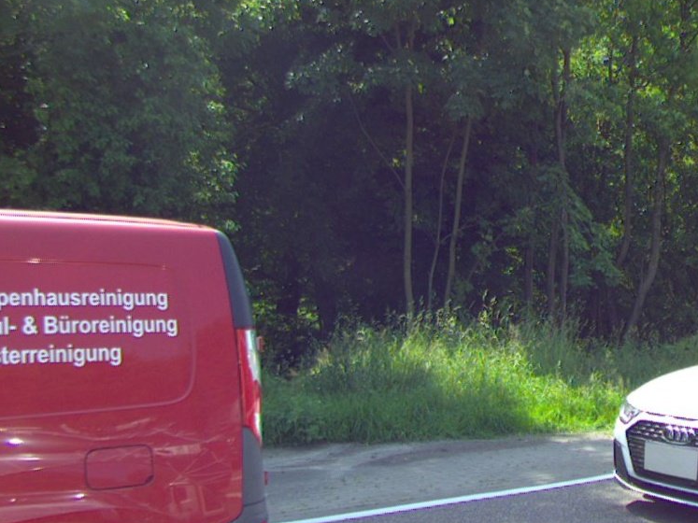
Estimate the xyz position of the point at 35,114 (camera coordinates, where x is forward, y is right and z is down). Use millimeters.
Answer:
(11258, -3578, -1630)

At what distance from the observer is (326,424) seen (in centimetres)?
927

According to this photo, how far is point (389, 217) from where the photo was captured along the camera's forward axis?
19645 millimetres

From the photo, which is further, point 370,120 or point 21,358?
point 370,120

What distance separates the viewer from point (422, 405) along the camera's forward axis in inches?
380

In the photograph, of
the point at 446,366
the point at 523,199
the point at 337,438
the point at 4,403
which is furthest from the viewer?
the point at 523,199

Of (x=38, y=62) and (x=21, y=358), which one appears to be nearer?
(x=21, y=358)

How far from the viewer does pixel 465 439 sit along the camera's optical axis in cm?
909

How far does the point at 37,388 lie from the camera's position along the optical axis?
3200 mm

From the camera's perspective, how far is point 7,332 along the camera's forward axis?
3201mm

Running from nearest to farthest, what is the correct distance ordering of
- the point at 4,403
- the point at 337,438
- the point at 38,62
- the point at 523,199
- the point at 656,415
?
the point at 4,403 < the point at 656,415 < the point at 337,438 < the point at 38,62 < the point at 523,199

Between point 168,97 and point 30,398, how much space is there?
10.3m

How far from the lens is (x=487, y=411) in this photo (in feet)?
31.9

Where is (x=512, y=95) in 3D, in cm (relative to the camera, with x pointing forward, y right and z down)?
(1518, 274, -263)

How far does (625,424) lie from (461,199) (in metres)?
11.6

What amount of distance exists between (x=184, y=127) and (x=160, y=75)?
30.0 inches

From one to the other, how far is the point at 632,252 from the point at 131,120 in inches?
510

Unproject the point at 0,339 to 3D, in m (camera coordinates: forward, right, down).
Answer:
(3.18, -1.13, 0.25)

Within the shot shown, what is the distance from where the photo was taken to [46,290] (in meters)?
3.29

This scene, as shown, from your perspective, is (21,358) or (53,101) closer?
(21,358)

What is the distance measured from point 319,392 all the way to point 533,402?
258 centimetres

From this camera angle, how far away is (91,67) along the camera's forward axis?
39.8 ft

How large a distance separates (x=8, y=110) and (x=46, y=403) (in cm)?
1224
